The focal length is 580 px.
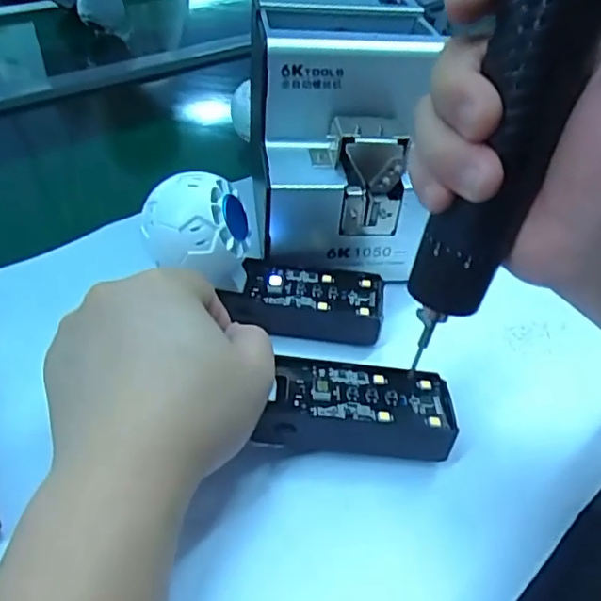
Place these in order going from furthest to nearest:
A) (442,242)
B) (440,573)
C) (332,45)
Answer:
(332,45) > (440,573) > (442,242)

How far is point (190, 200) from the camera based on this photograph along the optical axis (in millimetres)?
319

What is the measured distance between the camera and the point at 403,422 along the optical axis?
0.29 metres

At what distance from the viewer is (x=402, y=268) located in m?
0.40

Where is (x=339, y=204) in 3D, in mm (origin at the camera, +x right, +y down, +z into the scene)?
(24, -59, 362)

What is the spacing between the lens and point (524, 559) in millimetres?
279

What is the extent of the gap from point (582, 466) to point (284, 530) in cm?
16.8

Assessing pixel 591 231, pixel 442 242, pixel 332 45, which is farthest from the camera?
pixel 332 45

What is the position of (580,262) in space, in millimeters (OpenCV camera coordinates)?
(107, -15, 222)

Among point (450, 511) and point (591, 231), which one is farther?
point (450, 511)

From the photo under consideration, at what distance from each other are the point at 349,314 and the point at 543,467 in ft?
0.45

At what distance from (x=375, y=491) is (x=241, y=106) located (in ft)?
1.25

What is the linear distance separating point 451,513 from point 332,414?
0.08 m

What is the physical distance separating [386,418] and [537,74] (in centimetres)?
16.6

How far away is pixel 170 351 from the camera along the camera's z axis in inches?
9.18

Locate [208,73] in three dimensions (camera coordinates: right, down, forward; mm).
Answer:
(-127, -314, 807)

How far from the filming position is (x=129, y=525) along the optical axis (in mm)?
194

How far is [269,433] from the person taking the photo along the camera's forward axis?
285mm

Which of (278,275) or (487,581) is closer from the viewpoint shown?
(487,581)

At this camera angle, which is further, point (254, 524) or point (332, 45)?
point (332, 45)

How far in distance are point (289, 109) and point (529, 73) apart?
200 mm

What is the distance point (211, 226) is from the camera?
31.7 cm

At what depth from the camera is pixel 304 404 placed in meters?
0.29
